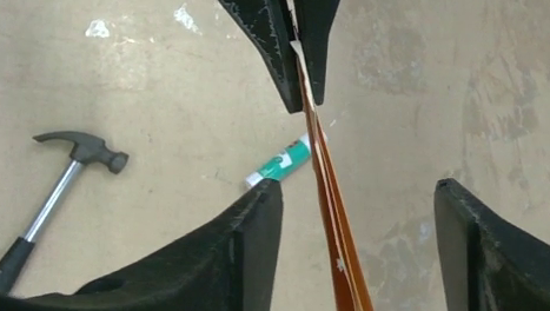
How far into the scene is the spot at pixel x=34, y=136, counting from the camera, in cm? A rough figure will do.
42
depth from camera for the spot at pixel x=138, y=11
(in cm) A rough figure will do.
46
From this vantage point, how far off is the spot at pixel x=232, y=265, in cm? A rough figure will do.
10
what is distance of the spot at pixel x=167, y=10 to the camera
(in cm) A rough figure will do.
46
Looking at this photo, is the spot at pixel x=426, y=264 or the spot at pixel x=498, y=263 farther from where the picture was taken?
spot at pixel x=426, y=264
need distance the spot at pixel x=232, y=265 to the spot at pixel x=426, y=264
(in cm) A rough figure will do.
42
